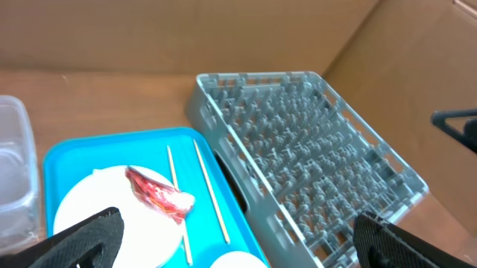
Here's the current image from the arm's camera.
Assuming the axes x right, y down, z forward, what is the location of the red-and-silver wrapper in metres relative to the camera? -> [-0.115, 0.114, 0.414]
